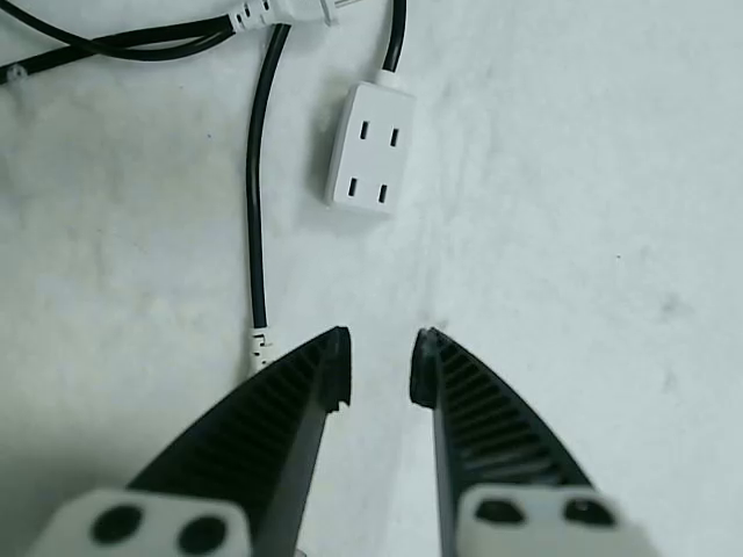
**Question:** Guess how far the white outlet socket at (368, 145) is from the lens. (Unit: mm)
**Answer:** I'd say 197 millimetres.

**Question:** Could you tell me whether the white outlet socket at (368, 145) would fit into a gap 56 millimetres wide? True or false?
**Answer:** True.

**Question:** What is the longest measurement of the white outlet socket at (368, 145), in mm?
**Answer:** Probably 47 millimetres.

